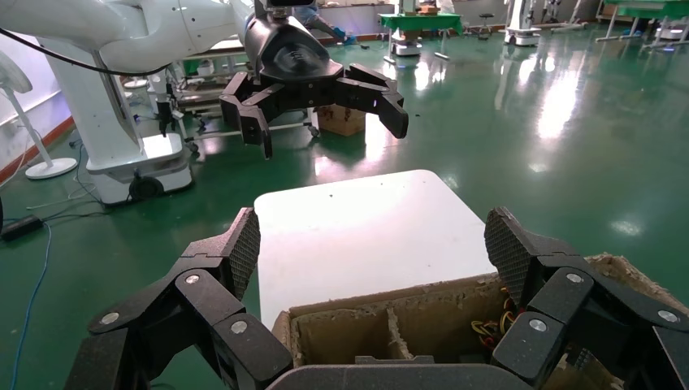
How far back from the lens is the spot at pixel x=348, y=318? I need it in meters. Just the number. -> 0.38
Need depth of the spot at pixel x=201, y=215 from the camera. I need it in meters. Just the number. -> 2.16
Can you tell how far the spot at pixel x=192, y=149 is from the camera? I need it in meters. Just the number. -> 2.91
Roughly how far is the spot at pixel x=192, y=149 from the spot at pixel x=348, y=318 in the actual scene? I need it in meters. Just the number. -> 2.88
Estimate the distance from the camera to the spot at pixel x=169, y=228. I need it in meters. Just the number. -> 2.06
